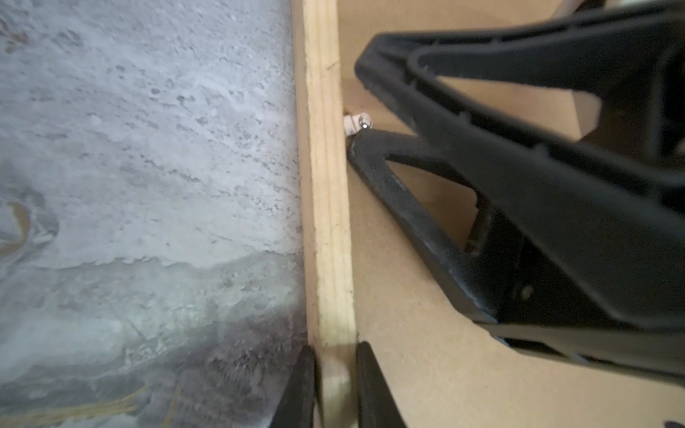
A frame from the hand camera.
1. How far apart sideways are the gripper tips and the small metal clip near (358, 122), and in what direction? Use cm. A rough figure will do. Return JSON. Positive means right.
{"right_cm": 1}
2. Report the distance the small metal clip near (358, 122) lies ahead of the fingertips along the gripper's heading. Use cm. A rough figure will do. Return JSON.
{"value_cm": 5}
